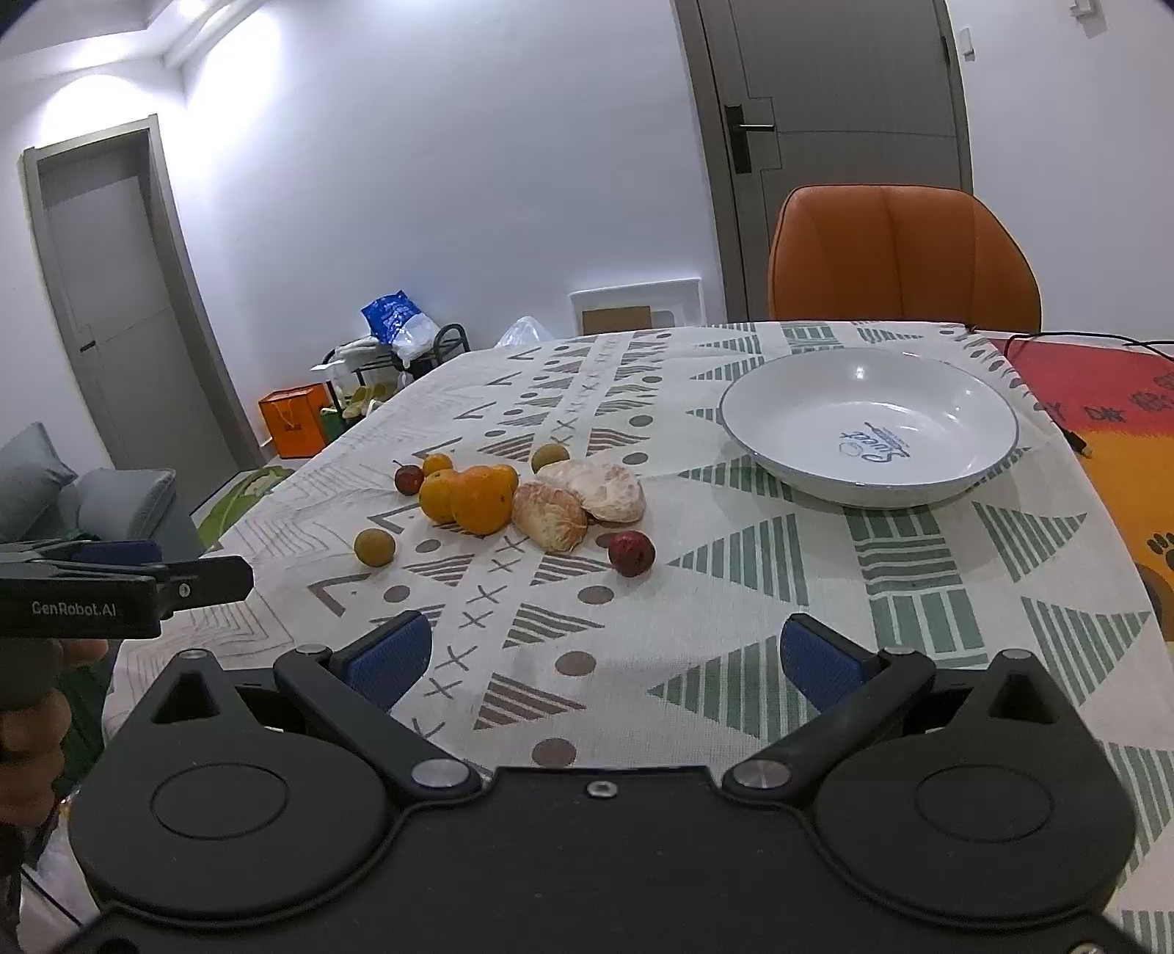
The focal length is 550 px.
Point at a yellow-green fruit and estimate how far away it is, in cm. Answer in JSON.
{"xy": [373, 544], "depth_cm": 33.6}
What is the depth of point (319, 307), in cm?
214.8
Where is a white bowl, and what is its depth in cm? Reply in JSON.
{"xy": [853, 425], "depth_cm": 37.2}
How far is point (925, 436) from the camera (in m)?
0.340
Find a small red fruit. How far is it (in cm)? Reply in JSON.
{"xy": [629, 551], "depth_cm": 28.6}
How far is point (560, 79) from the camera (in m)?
1.446
